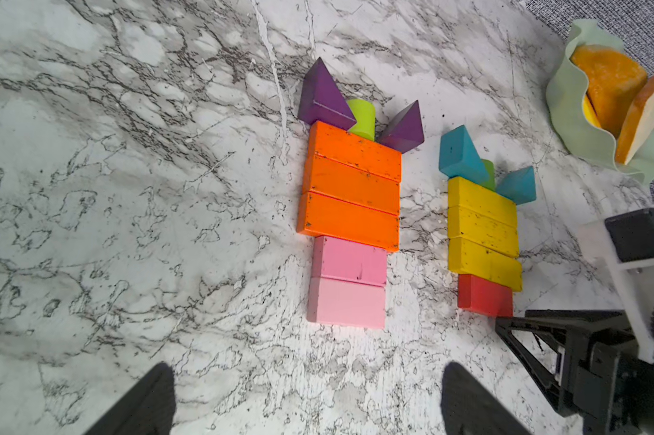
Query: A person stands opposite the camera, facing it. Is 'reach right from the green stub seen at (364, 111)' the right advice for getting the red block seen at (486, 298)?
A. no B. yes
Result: A
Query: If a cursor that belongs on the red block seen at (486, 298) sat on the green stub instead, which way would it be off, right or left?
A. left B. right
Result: A
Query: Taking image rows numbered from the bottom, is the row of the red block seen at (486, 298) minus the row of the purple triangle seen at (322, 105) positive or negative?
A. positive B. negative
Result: B
